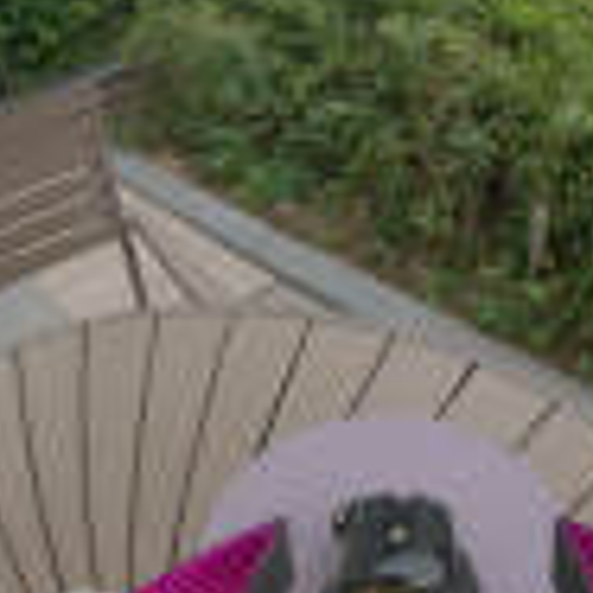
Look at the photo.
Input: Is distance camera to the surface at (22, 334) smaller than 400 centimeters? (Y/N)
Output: Y
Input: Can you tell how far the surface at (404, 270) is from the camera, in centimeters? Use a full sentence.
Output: The distance from the camera to the surface at (404, 270) is 180.2 centimeters.
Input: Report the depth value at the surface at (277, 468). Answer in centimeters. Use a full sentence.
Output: The depth of the surface at (277, 468) is 36.5 centimeters.
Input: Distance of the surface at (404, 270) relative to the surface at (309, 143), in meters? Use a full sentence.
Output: Between the surface at (309, 143) and the surface at (404, 270), the distance is 0.697 meters.
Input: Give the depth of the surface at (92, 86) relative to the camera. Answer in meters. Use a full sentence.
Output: Relative to the camera, the surface at (92, 86) sits at a depth of 0.873 meters.
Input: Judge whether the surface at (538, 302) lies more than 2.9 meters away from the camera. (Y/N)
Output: N
